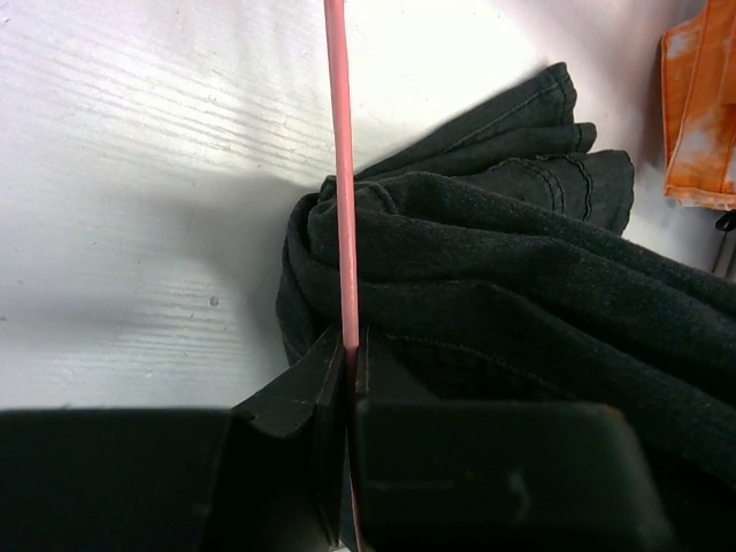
The distance of the trousers at (519, 265) from the white table at (138, 173) is about 5.5 inches.
Seen from the camera, the white table at (138, 173) lies at a depth of 6.5 inches.
Comparing the spot at (684, 405) and the trousers at (519, 265), the smaller distance from the camera belongs to the spot at (684, 405).
